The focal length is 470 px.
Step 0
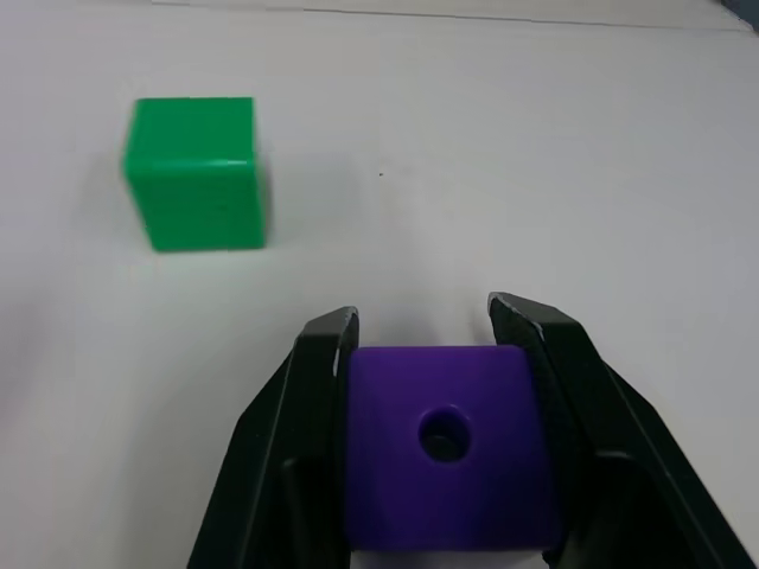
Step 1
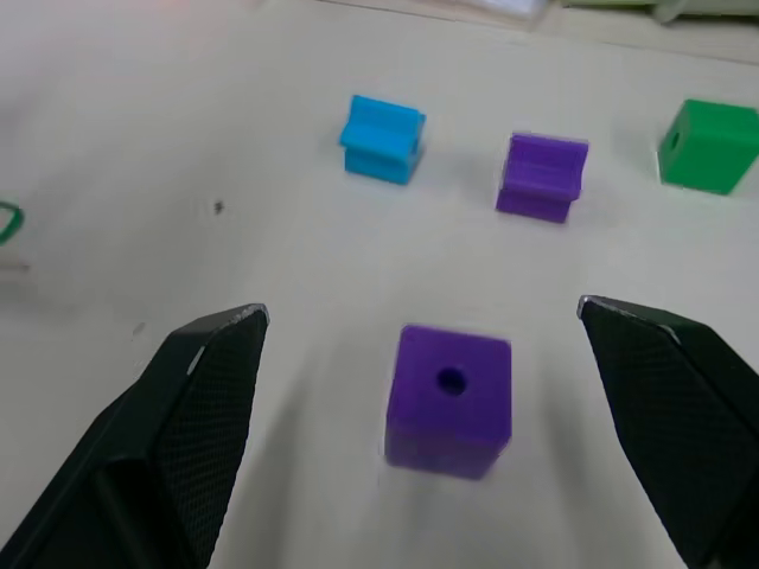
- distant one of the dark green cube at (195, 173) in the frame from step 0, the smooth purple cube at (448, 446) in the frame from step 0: The dark green cube
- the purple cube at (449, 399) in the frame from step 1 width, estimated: 2.8 cm
